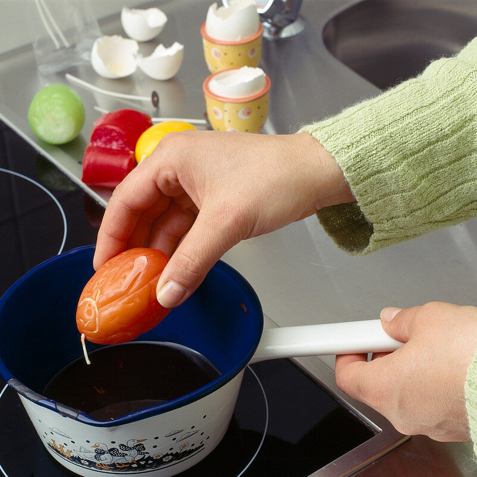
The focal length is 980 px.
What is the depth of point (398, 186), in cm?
59.3
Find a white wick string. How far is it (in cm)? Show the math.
Position in the image: (114, 94)
Edge pixels: (66, 78), (158, 103)
Size in pixels = sqrt((158 - 66)^2 + (103 - 78)^2) = 95 px
Real size ≈ 8.5 cm
Distance = focal length * real size / size in pixels = 980 * 8.5 / 95 = 87.7 cm
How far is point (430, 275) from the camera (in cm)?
68.8
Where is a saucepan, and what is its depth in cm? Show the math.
Position in the image: (164, 425)
Edge pixels: (0, 373), (399, 343)
Size in pixels = sqrt((399 - 0)^2 + (373 - 343)^2) = 400 px
Real size ≈ 23.2 cm
Distance = focal length * real size / size in pixels = 980 * 23.2 / 400 = 56.8 cm
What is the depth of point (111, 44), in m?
0.89
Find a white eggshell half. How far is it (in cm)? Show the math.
Position in the image: (238, 82)
Edge pixels: (209, 86), (265, 79)
Size in pixels = sqrt((265 - 209)^2 + (86 - 79)^2) = 56 px
Real size ≈ 4.4 cm
Distance = focal length * real size / size in pixels = 980 * 4.4 / 56 = 77.0 cm
